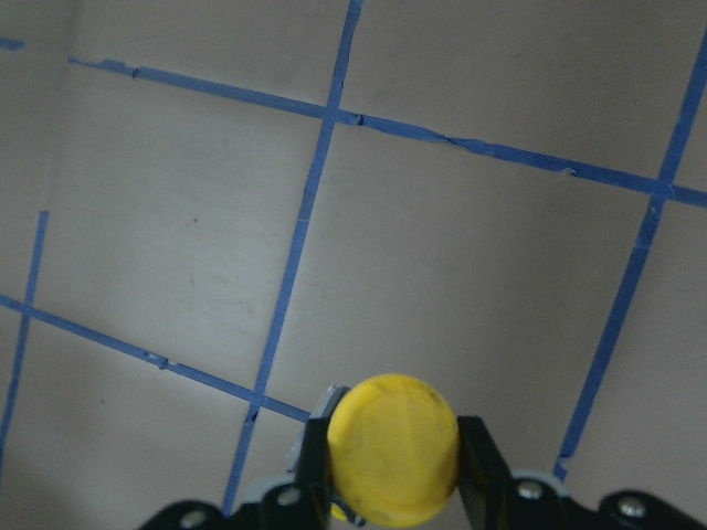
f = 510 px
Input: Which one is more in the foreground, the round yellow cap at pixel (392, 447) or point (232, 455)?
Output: That's the round yellow cap at pixel (392, 447).
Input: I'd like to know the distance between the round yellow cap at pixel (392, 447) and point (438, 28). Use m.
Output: Around 0.320 m.
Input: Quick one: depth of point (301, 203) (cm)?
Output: I'd say 40.6 cm.
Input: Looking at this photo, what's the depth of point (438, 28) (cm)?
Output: Estimated at 36.8 cm.
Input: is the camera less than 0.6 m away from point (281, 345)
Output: Yes.
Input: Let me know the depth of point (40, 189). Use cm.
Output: Somewhere near 47.1 cm.
